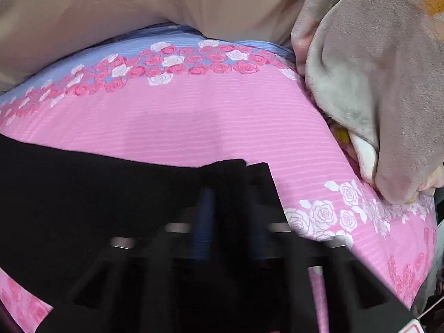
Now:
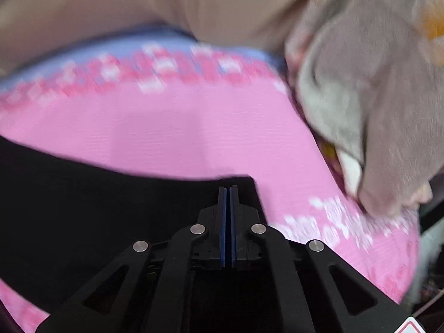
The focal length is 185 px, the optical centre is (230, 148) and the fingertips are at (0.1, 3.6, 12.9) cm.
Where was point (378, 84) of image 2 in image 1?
[386, 64]
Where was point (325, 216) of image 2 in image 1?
[341, 200]
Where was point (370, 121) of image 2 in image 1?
[381, 102]
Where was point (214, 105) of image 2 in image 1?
[225, 96]
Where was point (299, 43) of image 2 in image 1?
[303, 29]
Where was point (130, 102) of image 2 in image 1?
[140, 97]
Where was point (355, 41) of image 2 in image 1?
[359, 23]
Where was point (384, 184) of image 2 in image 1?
[399, 167]
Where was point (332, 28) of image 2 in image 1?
[334, 10]
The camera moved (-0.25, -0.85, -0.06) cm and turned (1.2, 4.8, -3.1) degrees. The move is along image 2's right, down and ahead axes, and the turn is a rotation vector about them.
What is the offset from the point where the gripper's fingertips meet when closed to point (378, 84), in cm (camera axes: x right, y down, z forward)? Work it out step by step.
Same point in image 1: (386, 64)
Lens distortion: too large to triangulate
Depth ≈ 16.2 cm
Right of the camera ≈ 18.3 cm
Down from the camera ≈ -7.9 cm
Offset = (right, down, depth) − fingertips = (18.3, -7.9, 16.2) − (0.1, 3.6, 12.9) = (18.2, -11.5, 3.3) cm
Between the fingers? no
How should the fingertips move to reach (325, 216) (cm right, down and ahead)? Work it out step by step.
Same point in image 1: (341, 200)
Lens distortion: too large to triangulate
Depth ≈ 13.9 cm
Right of the camera ≈ 8.4 cm
Down from the camera ≈ 6.0 cm
Offset = (right, down, depth) − fingertips = (8.4, 6.0, 13.9) − (0.1, 3.6, 12.9) = (8.3, 2.4, 1.0) cm
Between the fingers? no
